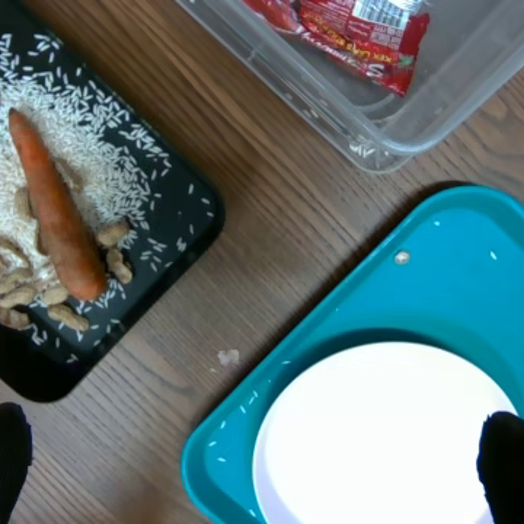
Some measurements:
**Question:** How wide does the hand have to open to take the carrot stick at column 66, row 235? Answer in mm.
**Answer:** About 25 millimetres, judging by the image.

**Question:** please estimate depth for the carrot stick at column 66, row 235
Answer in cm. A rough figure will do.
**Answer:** Roughly 30 centimetres from the viewpoint.

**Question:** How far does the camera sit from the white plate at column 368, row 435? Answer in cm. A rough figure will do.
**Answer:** Depth: 33 centimetres.

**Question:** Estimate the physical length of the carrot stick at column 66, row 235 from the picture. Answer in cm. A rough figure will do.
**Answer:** About 13 centimetres.

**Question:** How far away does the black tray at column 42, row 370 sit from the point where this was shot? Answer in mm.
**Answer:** Maybe 334 millimetres.

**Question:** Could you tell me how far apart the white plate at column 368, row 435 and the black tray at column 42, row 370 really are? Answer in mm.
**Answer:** Close to 236 millimetres.

